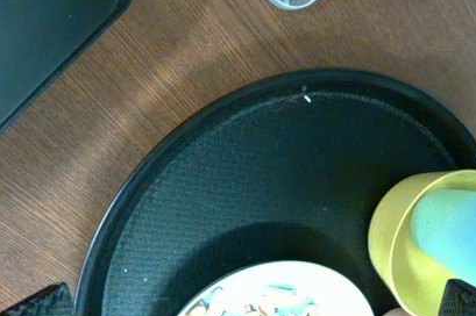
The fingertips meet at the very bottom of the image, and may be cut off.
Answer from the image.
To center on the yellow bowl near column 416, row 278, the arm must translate right.
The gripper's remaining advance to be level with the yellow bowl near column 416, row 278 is 6 inches.
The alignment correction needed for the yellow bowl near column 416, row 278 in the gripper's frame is 5 inches right and 6 inches down.
